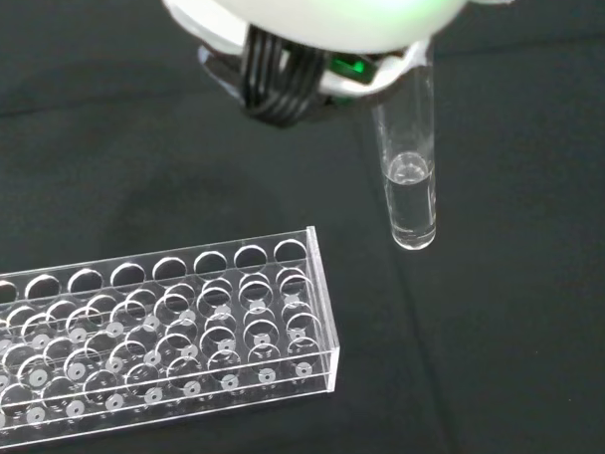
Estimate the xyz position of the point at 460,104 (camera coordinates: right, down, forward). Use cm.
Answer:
(13.7, -10.7, 53.1)

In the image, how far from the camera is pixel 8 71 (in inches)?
21.53

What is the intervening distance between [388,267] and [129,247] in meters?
0.19

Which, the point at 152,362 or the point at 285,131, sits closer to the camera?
the point at 152,362

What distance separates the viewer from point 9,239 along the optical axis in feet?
1.48

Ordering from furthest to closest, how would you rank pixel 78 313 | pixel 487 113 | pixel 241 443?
pixel 487 113
pixel 78 313
pixel 241 443

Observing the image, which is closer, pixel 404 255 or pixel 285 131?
pixel 404 255

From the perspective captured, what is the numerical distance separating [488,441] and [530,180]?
0.21m

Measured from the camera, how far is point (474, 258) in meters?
0.45

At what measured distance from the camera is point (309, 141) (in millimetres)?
506

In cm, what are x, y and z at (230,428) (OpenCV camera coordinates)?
(-4.5, 12.5, 37.9)

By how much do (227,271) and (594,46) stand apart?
0.41 m

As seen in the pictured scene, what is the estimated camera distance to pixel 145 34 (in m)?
0.57

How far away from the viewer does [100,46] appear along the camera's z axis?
56.6cm

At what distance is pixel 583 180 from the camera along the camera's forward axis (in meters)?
0.49

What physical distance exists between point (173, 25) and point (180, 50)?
0.04 m

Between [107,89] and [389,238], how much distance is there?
281mm

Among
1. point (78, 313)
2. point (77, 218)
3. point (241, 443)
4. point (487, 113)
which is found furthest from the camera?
point (487, 113)

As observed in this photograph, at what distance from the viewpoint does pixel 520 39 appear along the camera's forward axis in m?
0.58

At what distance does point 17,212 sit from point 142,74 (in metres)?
0.17

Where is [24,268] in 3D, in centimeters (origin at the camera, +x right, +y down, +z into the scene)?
(-19.9, 3.0, 43.9)

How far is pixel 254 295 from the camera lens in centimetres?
42.5

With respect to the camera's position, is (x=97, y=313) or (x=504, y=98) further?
(x=504, y=98)
